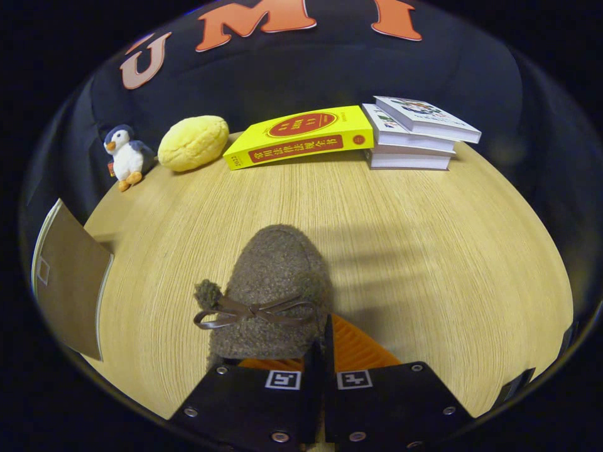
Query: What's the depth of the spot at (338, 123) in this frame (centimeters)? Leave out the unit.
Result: 30.8
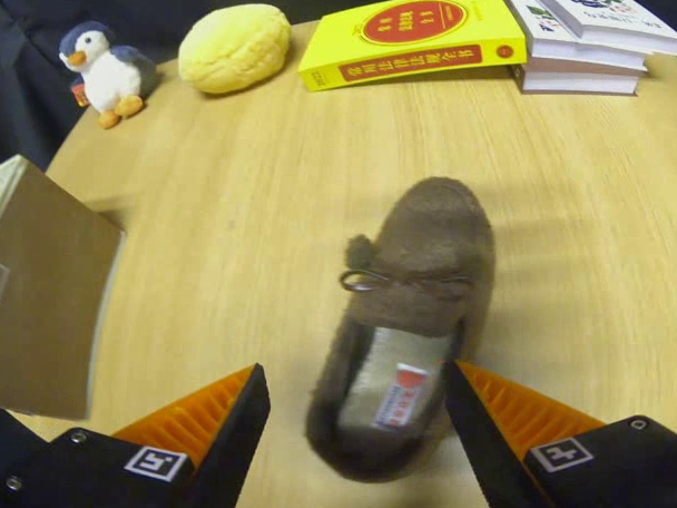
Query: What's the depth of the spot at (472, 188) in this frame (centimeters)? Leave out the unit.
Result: 29.9
